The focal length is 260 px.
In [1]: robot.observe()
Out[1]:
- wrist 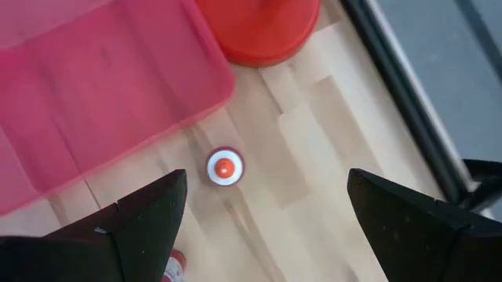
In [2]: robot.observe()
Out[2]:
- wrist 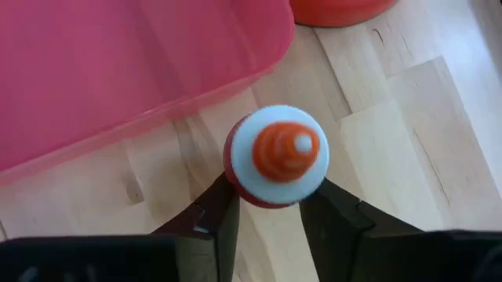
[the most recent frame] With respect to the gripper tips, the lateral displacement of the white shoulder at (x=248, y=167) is 1cm to the left.
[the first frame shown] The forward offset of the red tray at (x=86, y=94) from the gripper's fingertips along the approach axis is 19cm.
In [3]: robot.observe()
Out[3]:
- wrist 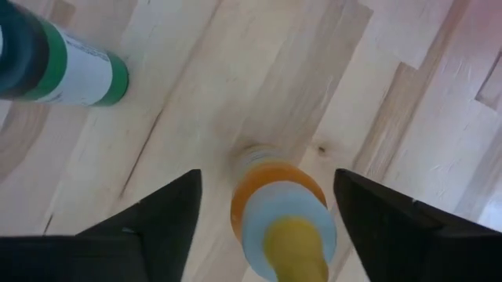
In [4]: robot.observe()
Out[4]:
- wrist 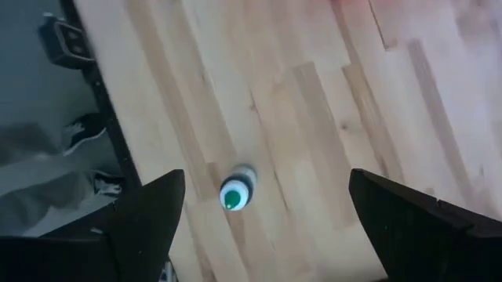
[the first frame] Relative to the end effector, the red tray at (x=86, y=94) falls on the left.
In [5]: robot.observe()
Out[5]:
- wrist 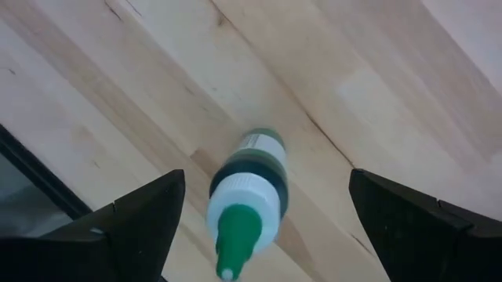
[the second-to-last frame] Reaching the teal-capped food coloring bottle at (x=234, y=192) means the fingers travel 2cm to the left, 8cm down and 11cm forward.
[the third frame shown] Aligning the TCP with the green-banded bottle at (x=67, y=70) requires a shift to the left.
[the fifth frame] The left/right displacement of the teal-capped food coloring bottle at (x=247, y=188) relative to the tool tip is 1cm to the left.
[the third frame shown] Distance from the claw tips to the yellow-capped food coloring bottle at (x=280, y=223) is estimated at 4cm.
